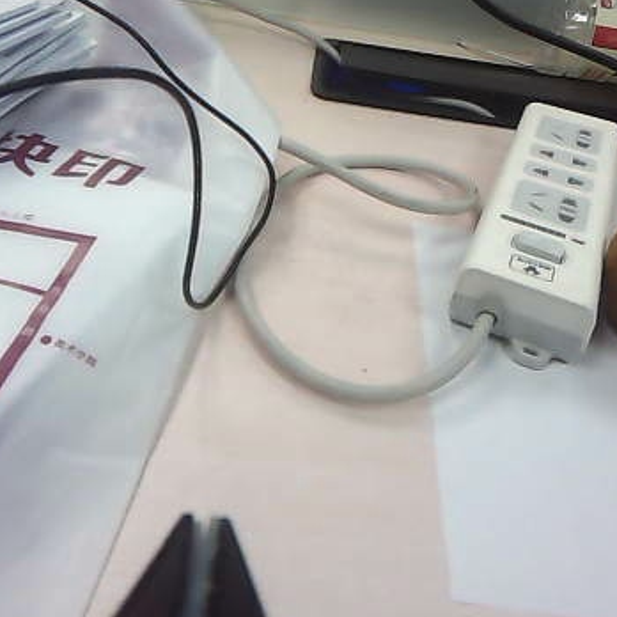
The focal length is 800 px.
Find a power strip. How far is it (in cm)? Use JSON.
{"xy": [541, 227], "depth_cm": 36.7}
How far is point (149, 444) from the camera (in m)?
0.280
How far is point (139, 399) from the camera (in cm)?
28.7
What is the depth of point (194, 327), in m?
0.327
